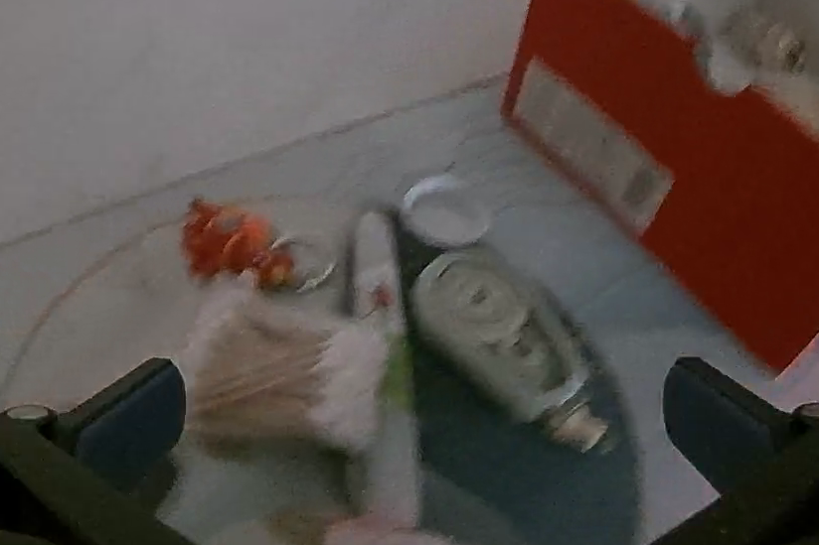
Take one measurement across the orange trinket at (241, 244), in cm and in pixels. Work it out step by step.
Real size ≈ 4.9 cm
Edge pixels: (180, 236), (291, 252)
Apparent size = √((291 − 180)² + (252 − 236)²) = 112 px
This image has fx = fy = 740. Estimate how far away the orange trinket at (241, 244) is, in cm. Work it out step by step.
Distance = focal length × real size / apparent size = 740 × 4.9 / 112 = 32.4 cm
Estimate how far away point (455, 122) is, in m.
0.407
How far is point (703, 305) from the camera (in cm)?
33.8
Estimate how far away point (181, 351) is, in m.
0.279
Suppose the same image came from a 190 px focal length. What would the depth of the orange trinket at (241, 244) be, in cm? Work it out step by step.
Distance = focal length × real size / apparent size = 190 × 4.9 / 112 = 8.3 cm
